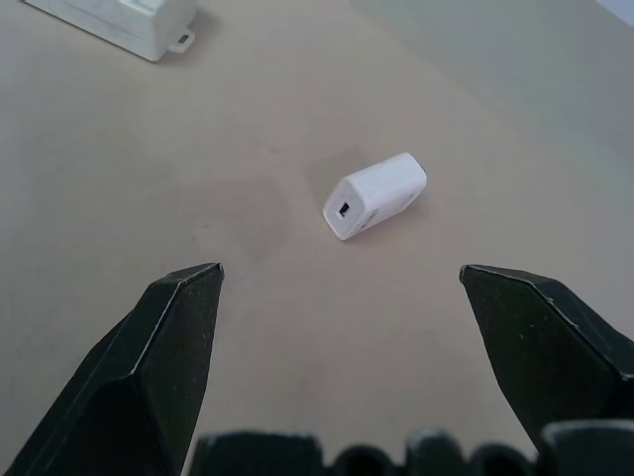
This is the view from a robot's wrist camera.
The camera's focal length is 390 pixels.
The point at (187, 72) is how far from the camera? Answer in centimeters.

20.2 cm.

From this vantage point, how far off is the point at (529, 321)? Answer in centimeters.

7.4 cm.

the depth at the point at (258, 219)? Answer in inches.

7.3 in.

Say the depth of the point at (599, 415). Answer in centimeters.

6.0 cm.

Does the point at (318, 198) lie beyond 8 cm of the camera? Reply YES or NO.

YES.

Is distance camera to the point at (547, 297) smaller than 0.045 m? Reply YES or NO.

NO.

